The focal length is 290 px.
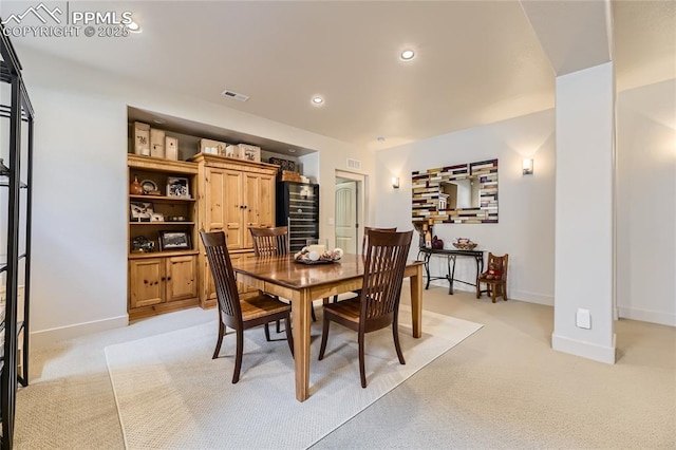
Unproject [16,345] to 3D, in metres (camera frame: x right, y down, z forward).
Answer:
(-1.69, 0.63, 1.52)

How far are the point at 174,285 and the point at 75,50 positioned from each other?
2555 millimetres

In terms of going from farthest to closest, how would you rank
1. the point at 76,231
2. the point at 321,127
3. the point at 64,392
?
the point at 321,127 > the point at 76,231 > the point at 64,392

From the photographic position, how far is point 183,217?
405 cm

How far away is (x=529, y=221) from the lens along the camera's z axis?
4.05 m

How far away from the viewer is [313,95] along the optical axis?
136 inches

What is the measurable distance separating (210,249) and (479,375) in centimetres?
207

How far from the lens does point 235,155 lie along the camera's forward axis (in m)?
4.04

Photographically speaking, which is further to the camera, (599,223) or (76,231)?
(76,231)

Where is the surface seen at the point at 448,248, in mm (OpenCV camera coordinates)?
(1847, 398, 4855)

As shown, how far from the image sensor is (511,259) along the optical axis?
13.8 feet

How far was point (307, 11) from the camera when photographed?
6.83 feet

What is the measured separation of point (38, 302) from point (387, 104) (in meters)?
4.16

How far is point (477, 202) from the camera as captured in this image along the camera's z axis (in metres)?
4.56

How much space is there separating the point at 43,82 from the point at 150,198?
1.36 metres

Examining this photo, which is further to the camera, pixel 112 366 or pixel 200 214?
pixel 200 214

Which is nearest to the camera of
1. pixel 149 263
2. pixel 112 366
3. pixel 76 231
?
pixel 112 366

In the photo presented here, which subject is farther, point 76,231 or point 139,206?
point 139,206

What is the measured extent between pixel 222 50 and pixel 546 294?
15.5ft

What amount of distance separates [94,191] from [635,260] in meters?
5.90

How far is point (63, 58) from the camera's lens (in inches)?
107

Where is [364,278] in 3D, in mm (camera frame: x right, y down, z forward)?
(177, 351, 1907)

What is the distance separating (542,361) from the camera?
2.26 metres
